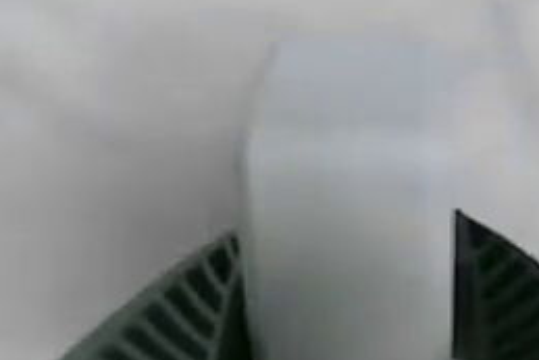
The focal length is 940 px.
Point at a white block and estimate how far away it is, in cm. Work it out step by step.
Pixel: (342, 157)
Edge pixels: (242, 270), (450, 279)
Size in pixels = √((450 - 242)² + (279 - 270)²) = 208 px
Physical size ≈ 2.2 cm
Distance from the camera = focal length × physical size / size in pixels = 940 × 2.2 / 208 = 9.9 cm
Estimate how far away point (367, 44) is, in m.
0.114
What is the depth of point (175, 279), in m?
0.112
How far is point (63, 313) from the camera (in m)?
0.134
